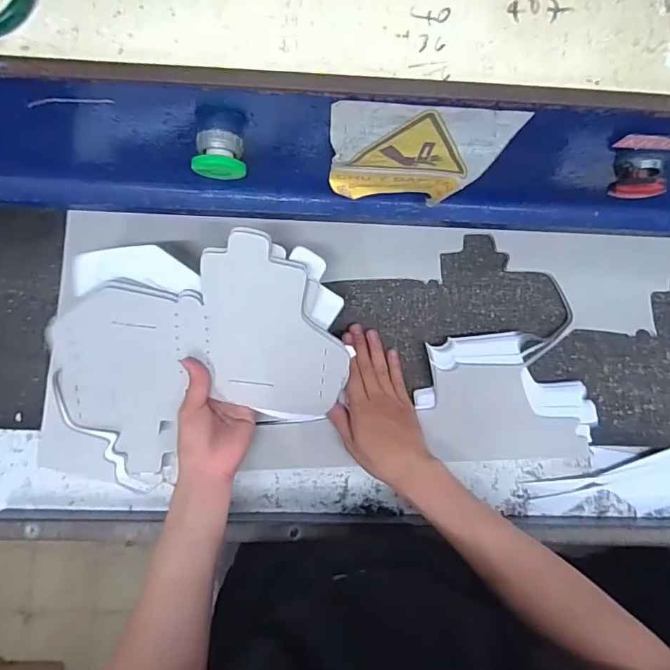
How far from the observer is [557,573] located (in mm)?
403

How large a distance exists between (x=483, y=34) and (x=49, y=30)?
0.873 ft

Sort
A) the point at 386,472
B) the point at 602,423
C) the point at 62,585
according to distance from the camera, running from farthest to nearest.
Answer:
the point at 62,585 > the point at 602,423 > the point at 386,472

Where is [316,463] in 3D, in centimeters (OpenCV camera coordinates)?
(-2.2, 15.8, 59.1)

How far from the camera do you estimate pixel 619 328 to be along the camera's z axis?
55.5 cm

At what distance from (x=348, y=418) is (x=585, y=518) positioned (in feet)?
1.10

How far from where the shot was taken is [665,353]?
1.832 feet

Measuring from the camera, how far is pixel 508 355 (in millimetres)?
533

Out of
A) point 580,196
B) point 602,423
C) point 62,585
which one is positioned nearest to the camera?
point 580,196

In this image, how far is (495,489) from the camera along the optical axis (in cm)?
59.0

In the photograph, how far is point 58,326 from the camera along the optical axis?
1.733ft

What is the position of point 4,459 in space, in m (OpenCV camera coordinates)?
(-0.397, 0.147, 0.587)

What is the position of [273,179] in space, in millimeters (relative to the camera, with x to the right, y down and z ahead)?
(-61, -155, 442)

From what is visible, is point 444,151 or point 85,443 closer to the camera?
point 444,151

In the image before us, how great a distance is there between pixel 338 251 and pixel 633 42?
0.35 meters

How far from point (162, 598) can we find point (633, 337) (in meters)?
0.58

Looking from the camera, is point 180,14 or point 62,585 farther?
point 62,585

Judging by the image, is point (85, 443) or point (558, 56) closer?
point (558, 56)

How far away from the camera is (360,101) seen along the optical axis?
0.27m

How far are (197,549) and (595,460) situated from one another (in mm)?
478

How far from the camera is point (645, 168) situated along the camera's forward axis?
331mm

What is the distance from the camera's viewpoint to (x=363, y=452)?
1.665 feet

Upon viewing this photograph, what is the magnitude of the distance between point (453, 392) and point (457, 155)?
293 millimetres
